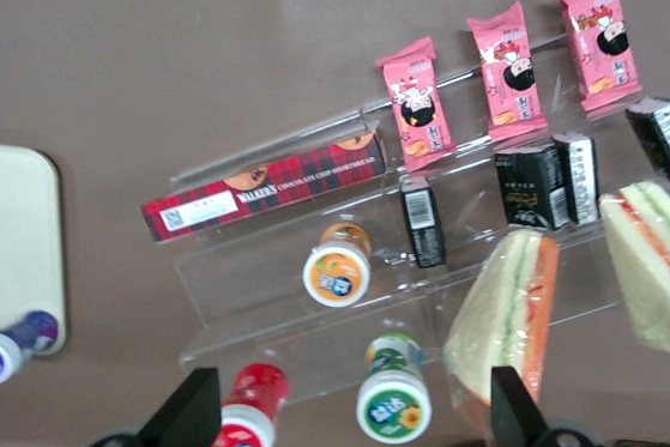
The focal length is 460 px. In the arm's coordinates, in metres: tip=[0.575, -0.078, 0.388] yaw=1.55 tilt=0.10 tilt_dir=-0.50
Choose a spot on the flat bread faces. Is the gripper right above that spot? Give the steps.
Flat bread faces: at (511, 309)
Spot straight below the gripper: (397, 184)
Error right in the image ≈ 0.092 m
Error up in the image ≈ -0.065 m
Image right, in the arm's axes = (cos(yaw), sin(yaw)) = (cos(1.55), sin(1.55)) = (0.021, 1.000)
Image up, in the arm's axes = (-sin(yaw), cos(yaw)) = (-1.000, 0.021)
Move = error right × image right + error up × image up = 0.092 × (0.021, 1.000) + (-0.065) × (-1.000, 0.021) = (0.067, 0.091) m
Target = tip + move = (0.575, -0.078) + (0.067, 0.091) = (0.642, 0.013) m
Distance to move = √(0.067² + 0.091²) = 0.113 m
Lined up (within 0.02 m)? 0.113 ≥ 0.02, so no
